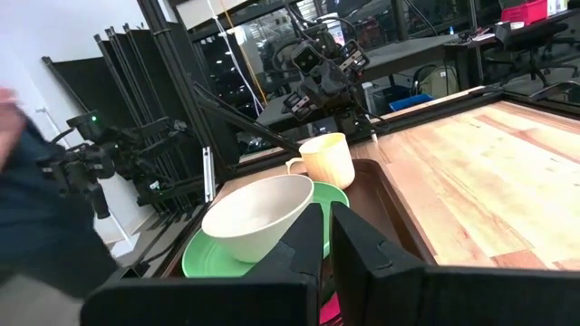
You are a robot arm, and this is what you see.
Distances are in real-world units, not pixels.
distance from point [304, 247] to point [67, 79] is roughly 314 centimeters
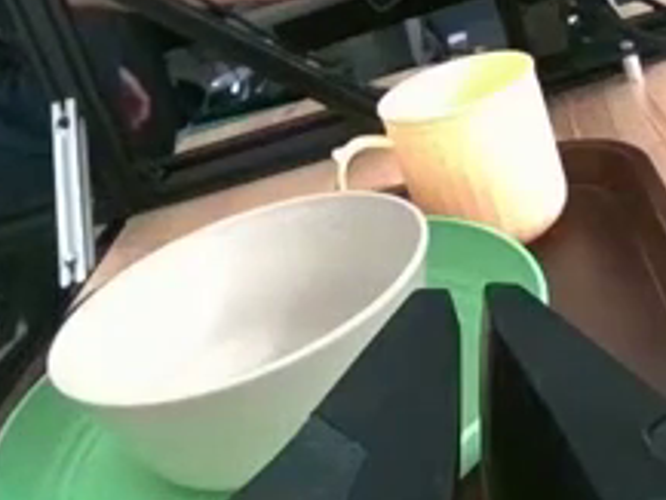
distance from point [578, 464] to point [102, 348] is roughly 39 centimeters
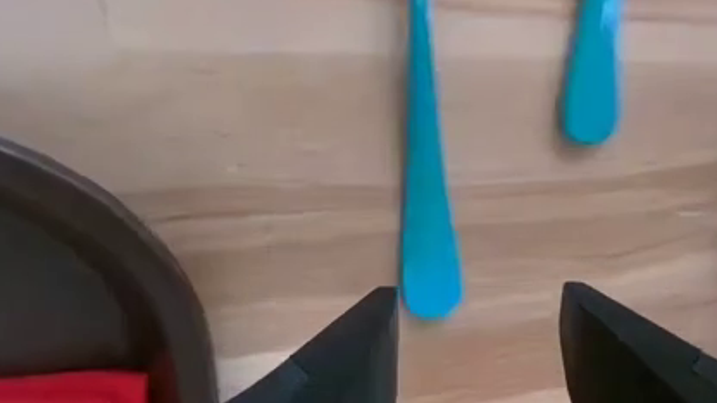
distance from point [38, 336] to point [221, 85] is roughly 8 centimeters
